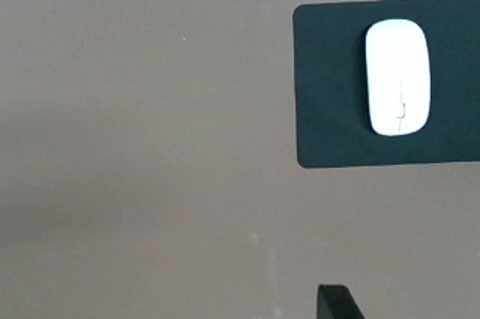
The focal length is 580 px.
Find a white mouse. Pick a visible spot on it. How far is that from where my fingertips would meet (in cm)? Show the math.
Where the fingertips would meet: at (148, 297), depth ≈ 16.4 cm
White mouse: at (399, 78), depth ≈ 54.8 cm
Ahead = object depth - fingertip depth = 54.8 - 16.4 = 38.4 cm
Right of the fingertips ≈ 21.3 cm
Down from the fingertips ≈ -6.2 cm
Total distance = √(ahead² + right² + down²) = √(38.4² + 21.3² + (-6.2)²) = 44.3 cm
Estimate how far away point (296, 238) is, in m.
0.588
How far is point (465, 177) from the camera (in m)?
0.575
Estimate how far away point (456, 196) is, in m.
0.578
